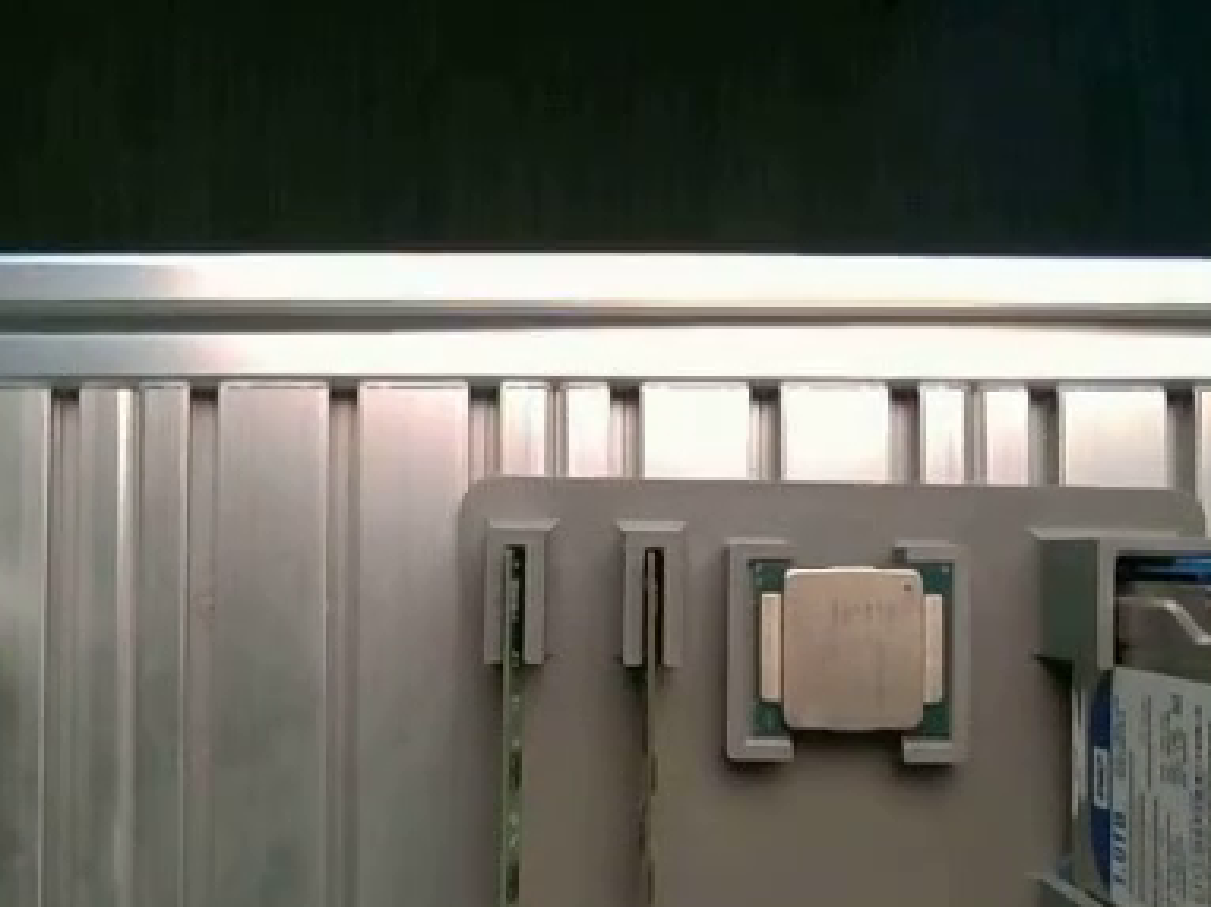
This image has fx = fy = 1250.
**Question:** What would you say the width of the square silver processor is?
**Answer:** 3.8 cm

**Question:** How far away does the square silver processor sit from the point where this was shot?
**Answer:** 33.1 cm

